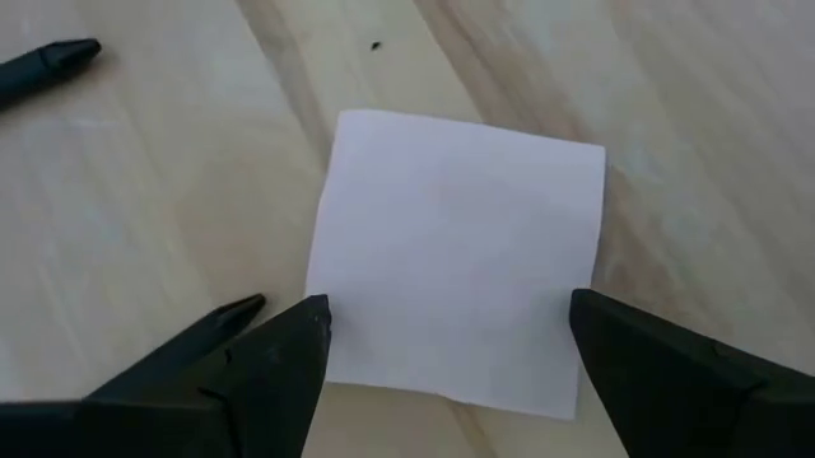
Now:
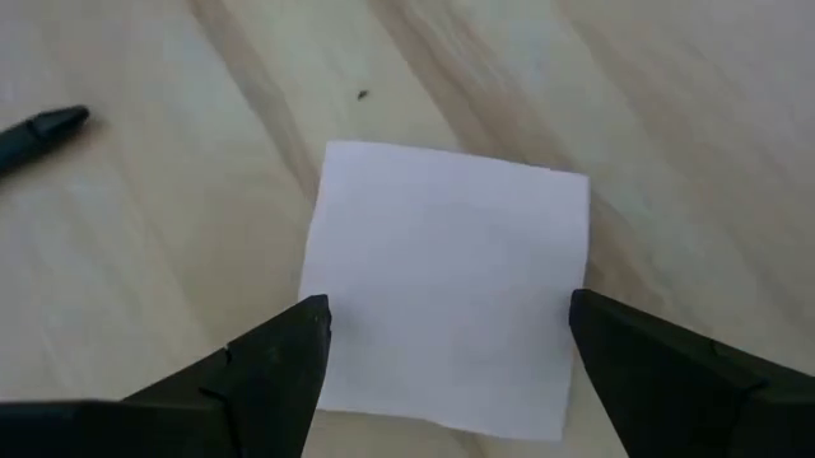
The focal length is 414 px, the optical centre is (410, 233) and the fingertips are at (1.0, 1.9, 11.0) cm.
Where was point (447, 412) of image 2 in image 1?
[456, 388]
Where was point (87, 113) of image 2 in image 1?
[99, 48]
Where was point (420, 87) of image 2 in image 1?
[436, 42]
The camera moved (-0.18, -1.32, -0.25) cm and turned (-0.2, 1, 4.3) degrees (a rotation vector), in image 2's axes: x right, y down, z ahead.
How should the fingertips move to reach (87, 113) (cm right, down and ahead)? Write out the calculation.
Same point in image 1: (99, 48)
Lens distortion: small
Corrected for the turn = (99, 48) rotated by (0.2, -1, -4.3) degrees = (74, 68)
Shift in y = 68 - 113 = -45 px
Pixels from centre = 68 - 233 = -165 px
Depth = (focal length × move down - pixels from centre × move ahead) / shift = (414 × (-1.32) - (-165) × (-0.25)) / (-45) = (-546.48 - 41.25) / (-45) = -587.73 / (-45) = 13.1 cm
Right of the camera ≈ -10.4 cm
Down from the camera ≈ -3.8 cm
From the fingertips = (right, down, depth) - fingertips = (-10.4, -3.8, 13.1) - (1.0, 1.9, 11.0) = (-11.4, -5.7, 2.1) cm
Would closing now pinch that exact spot? no
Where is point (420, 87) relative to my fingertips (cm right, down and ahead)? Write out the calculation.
Same point in image 1: (436, 42)
Lens distortion: small
Corrected for the turn = (436, 42) rotated by (0.2, -1, -4.3) degrees = (414, 39)
Shift in y = 39 - 87 = -48 px
Pixels from centre = 39 - 233 = -194 px
Depth = (focal length × move down - pixels from centre × move ahead) / shift = (414 × (-1.32) - (-194) × (-0.25)) / (-48) = (-546.48 - 48.5) / (-48) = -594.98 / (-48) = 12.4 cm
Right of the camera = (x - centre x) × depth / focal length = (420 - 410) × 12.4 / 414 = 0.3 cm
Down from the camera = (y - centre y) × depth / focal length = (87 - 233) × 12.4 / 414 = -4.4 cm
From the fingertips = (right, down, depth) - fingertips = (0.3, -4.4, 12.4) - (1.0, 1.9, 11.0) = (-0.7, -6.3, 1.4) cm
Would closing now pinch that exact spot? no
